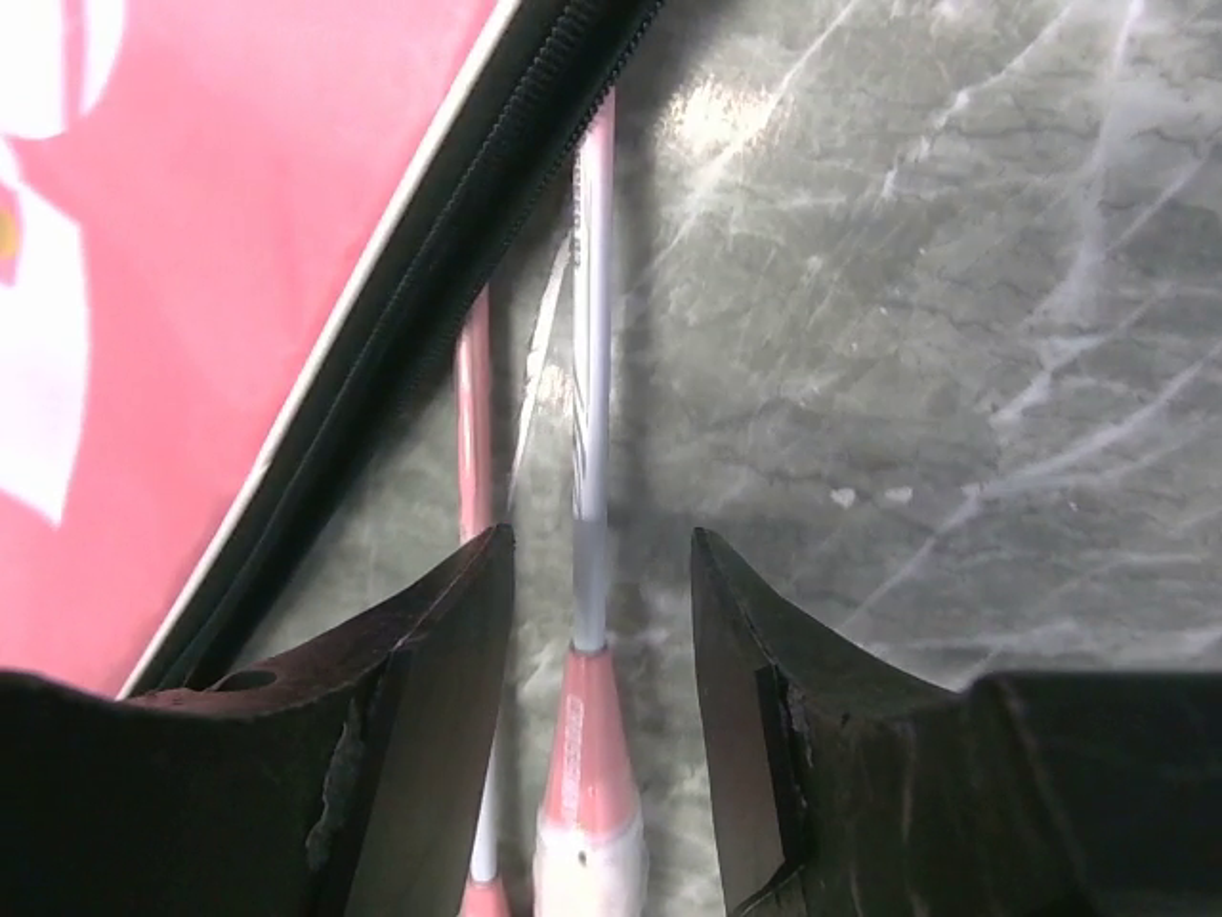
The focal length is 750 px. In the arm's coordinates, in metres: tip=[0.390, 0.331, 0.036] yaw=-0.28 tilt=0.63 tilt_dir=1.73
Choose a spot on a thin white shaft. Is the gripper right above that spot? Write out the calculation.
Thin white shaft: pixel (596, 157)
Going straight down, the gripper lands at: (607, 537)
Gap right in the image ~ -0.001 m
Gap up in the image ~ 0.073 m
Image right, in the arm's axes = (cos(yaw), sin(yaw)) = (cos(-0.28), sin(-0.28)) = (0.961, -0.276)
Image up, in the arm's axes = (-sin(yaw), cos(yaw)) = (0.276, 0.961)
Move = gap right * image right + gap up * image up = -0.001 * (0.961, -0.276) + 0.073 * (0.276, 0.961) = (0.019, 0.070) m
Goal = tip + move = (0.390, 0.331) + (0.019, 0.070) = (0.409, 0.401) m
Length of the move = sqrt(0.019**2 + 0.070**2) = 0.073 m
Lined up (within 0.02 m)? 0.073 >= 0.02, so no
